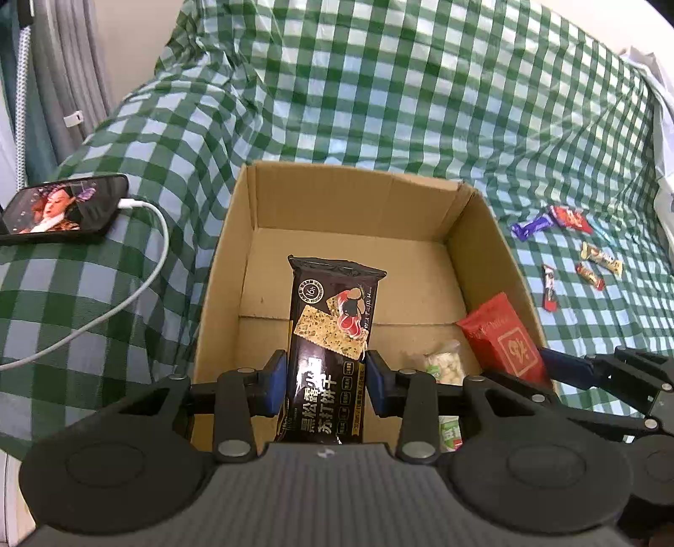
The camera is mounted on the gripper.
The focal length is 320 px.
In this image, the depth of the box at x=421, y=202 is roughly 14.5 inches.
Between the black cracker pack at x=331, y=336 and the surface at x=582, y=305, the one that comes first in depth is the black cracker pack at x=331, y=336.
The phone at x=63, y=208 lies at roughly 8.1 inches from the camera.
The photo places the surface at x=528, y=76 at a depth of 18.4 inches.
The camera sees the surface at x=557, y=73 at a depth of 17.6 inches.
